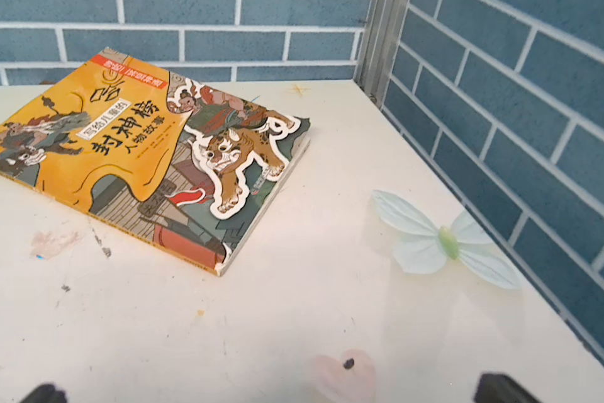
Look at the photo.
### Work out how far the gripper fingertips are from the orange picture book.
1) 2.8 cm 2) 28.4 cm 3) 13.1 cm 4) 6.0 cm
2)

